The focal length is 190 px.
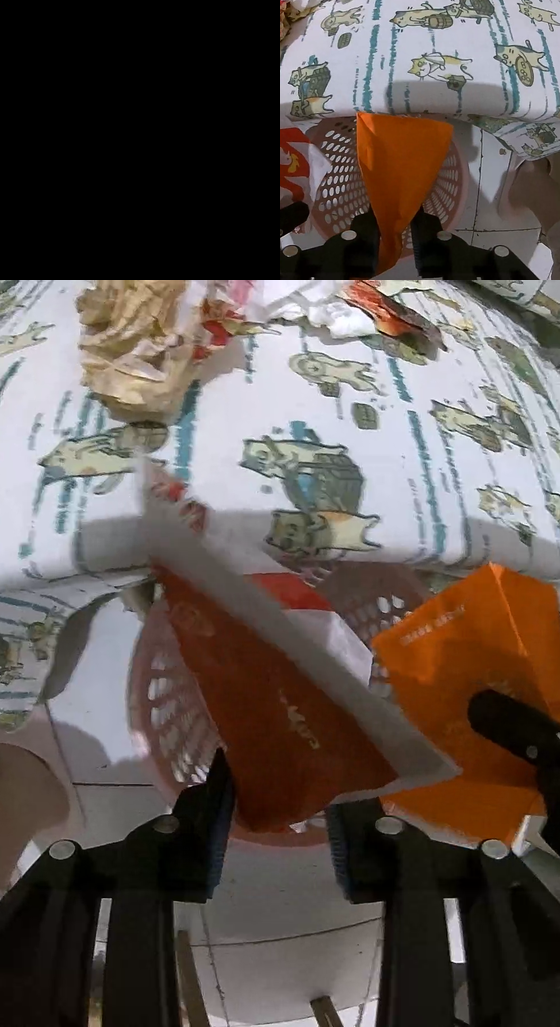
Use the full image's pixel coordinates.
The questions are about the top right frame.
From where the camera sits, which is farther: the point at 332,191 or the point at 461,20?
the point at 332,191

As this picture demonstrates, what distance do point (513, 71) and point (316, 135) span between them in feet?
0.863

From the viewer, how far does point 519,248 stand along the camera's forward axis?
41.0 cm

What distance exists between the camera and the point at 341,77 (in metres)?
0.137

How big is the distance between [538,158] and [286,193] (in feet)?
1.250

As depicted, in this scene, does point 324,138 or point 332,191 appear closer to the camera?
point 324,138

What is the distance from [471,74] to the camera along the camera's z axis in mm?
130

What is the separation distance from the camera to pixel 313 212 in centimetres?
24.4

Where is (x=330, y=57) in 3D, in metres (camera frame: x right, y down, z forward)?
(-0.074, -0.072, 0.141)

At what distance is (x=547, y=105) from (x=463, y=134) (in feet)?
1.106

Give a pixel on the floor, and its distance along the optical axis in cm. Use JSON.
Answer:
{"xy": [487, 191], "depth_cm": 43.8}

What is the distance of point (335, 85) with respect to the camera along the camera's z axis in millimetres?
136

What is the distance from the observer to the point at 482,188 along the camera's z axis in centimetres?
44.0

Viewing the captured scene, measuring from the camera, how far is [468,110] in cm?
13.1

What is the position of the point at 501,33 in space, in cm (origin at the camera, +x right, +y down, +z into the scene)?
(7.3, -9.1, 13.4)

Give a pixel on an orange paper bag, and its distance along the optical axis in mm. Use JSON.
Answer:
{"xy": [401, 166], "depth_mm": 99}

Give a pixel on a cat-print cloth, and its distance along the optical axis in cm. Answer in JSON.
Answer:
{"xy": [425, 45], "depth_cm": 13.6}

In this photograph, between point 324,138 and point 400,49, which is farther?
point 324,138

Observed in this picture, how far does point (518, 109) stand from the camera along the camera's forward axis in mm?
128
